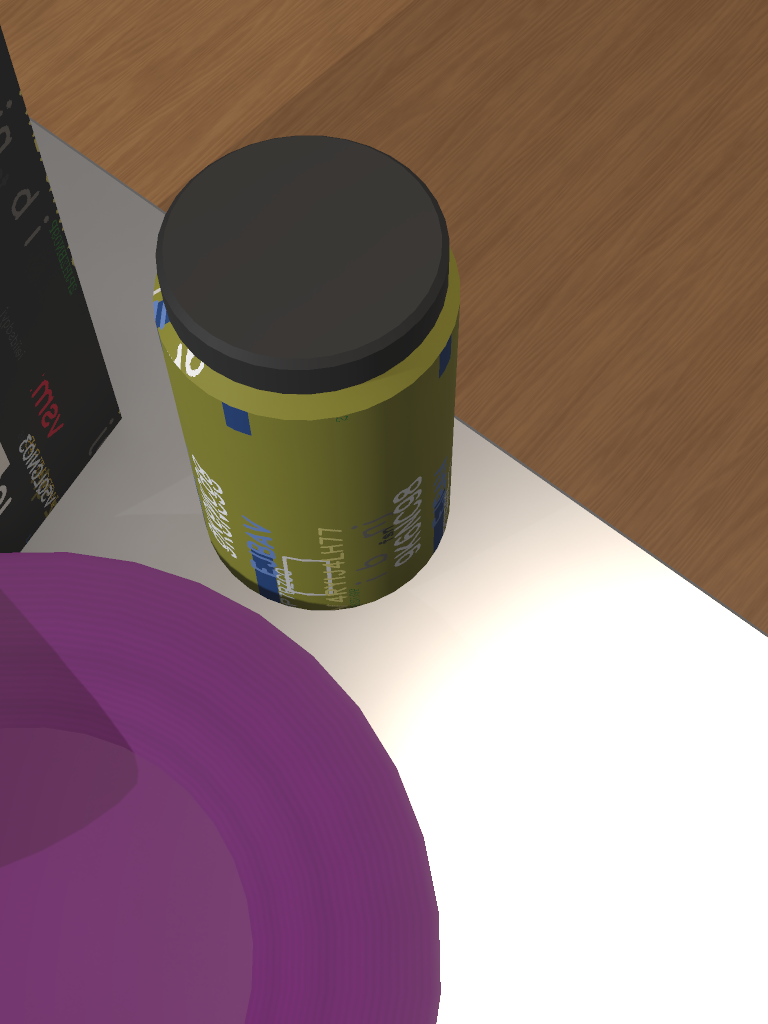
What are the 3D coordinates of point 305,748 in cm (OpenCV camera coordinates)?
(-2.4, 7.1, 46.1)

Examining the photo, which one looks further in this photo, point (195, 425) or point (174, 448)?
point (174, 448)

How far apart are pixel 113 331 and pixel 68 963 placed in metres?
0.224

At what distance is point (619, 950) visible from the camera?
1.459ft

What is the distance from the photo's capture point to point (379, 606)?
0.498 meters

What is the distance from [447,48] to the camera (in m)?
1.563

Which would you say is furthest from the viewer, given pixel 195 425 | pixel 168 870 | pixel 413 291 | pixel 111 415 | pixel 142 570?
pixel 111 415

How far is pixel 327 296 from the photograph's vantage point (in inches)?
15.08

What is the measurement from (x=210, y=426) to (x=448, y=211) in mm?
1090

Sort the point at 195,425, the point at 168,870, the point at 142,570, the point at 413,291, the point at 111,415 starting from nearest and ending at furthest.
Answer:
the point at 413,291, the point at 195,425, the point at 168,870, the point at 142,570, the point at 111,415

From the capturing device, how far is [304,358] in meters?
0.374

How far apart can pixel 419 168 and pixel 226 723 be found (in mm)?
1098

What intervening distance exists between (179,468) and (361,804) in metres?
0.140

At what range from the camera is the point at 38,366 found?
464 mm

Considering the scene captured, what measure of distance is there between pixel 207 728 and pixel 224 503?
0.072m

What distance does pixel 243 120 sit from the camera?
4.987 ft

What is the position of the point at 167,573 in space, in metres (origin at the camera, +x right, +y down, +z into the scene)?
(-0.068, 0.019, 0.484)

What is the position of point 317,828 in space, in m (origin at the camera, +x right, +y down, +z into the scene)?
(-0.020, 0.093, 0.451)

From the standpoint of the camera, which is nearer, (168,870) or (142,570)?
(168,870)

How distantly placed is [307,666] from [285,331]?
12.9 cm

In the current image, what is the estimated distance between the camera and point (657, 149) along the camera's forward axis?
149.5 cm

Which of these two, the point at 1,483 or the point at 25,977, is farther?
the point at 1,483

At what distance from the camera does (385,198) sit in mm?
398
